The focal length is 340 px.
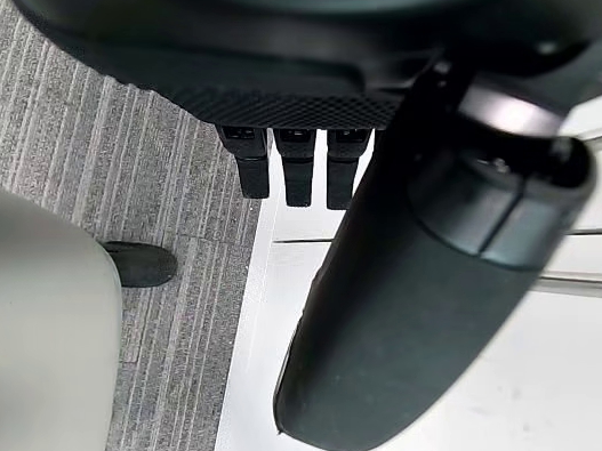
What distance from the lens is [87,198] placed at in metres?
0.559

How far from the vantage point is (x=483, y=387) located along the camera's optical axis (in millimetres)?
180

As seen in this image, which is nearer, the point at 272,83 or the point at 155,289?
the point at 272,83

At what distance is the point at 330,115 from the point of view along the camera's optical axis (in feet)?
0.263

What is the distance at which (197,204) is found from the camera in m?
0.626

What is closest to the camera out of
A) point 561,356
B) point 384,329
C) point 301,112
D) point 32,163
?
point 384,329

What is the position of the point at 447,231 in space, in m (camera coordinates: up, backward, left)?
(-0.001, -0.038, -0.017)

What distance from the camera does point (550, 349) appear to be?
6.07 inches

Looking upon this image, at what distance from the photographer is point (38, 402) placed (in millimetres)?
122

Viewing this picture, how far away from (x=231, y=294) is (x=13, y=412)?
536 mm

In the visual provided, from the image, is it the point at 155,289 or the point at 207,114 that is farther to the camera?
the point at 155,289

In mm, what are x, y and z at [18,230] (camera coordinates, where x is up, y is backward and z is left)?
(-2, -147, 117)

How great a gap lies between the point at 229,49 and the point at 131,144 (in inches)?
24.22

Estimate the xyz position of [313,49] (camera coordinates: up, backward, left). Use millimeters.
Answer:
(25, -48, -2)

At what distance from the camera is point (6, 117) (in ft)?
1.708

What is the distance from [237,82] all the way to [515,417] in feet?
0.648

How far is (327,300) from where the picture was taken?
0.051m

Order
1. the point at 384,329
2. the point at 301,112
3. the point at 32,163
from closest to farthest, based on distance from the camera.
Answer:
the point at 384,329 < the point at 301,112 < the point at 32,163

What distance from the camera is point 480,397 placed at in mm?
181

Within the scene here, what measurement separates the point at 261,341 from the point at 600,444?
0.436 metres

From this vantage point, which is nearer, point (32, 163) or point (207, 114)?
point (207, 114)

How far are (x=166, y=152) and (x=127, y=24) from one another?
2.004 feet

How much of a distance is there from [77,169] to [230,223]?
0.252 m
